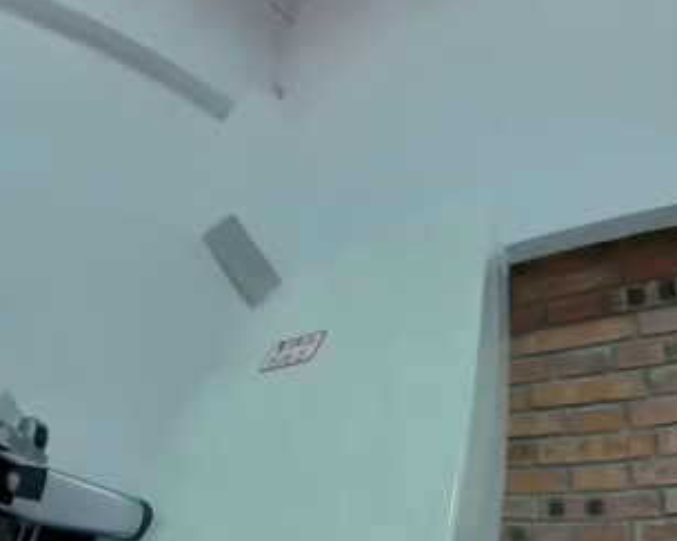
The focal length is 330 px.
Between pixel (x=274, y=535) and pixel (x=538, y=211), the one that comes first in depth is pixel (x=274, y=535).
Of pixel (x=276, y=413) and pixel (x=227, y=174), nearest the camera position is pixel (x=276, y=413).
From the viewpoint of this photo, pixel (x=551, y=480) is 19.1 inches away.
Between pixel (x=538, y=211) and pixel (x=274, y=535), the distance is 26.1 inches.
